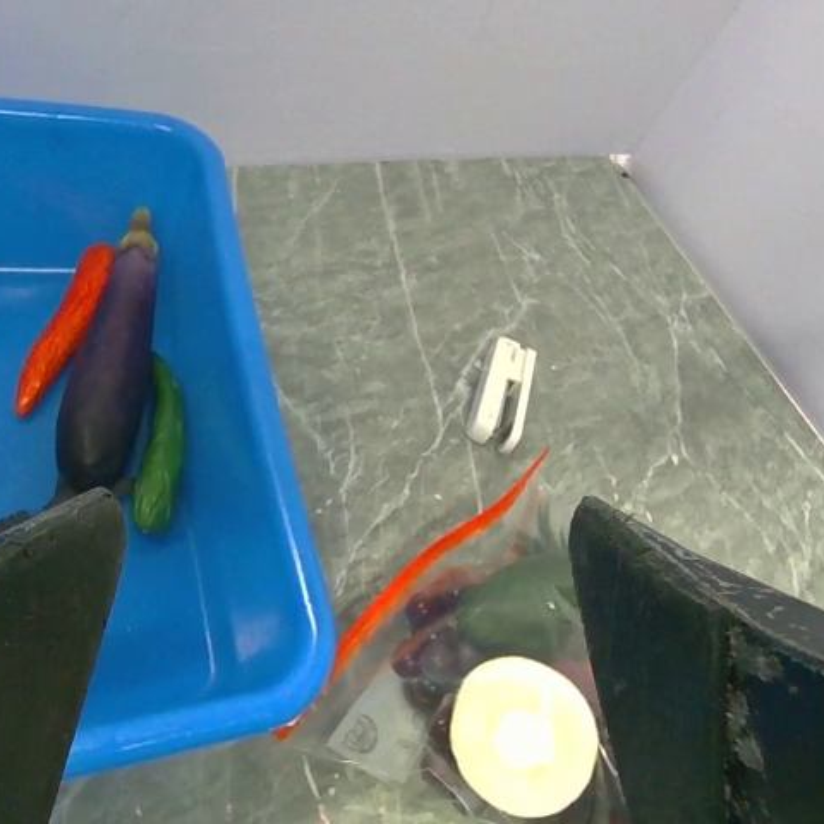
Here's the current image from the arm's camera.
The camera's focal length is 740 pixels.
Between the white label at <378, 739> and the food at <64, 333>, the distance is 0.327 metres.
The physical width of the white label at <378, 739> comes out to 0.050 metres.
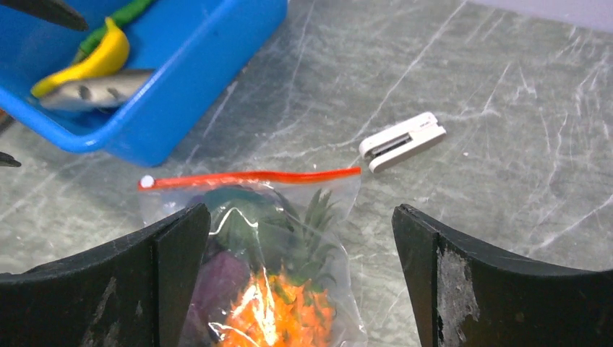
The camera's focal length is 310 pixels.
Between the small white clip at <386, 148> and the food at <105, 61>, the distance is 0.425 metres.
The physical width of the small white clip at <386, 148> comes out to 0.043 metres.
